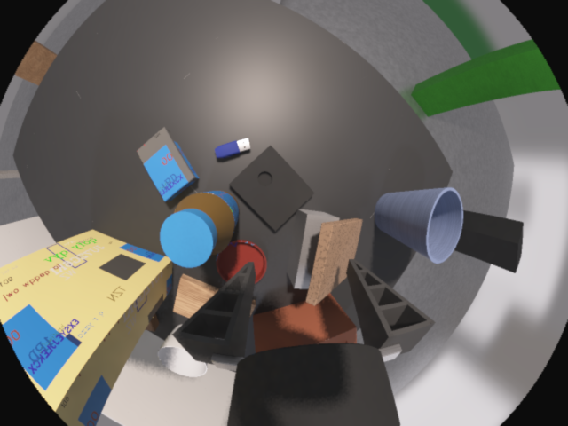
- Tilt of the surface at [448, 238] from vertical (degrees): 7°
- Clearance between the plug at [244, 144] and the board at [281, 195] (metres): 0.012 meters
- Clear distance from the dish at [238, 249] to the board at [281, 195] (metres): 0.025 meters
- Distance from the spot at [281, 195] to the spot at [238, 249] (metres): 0.077 meters
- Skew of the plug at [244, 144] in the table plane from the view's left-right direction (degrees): 16°
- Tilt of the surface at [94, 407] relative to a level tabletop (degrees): 90°
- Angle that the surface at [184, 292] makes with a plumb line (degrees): 90°
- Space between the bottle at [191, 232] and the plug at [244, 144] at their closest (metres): 0.034 meters
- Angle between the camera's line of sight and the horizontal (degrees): 77°
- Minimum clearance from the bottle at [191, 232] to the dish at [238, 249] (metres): 0.012 meters
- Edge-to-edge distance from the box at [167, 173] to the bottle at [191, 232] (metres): 0.020 meters
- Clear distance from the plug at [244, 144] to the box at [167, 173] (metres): 0.029 meters
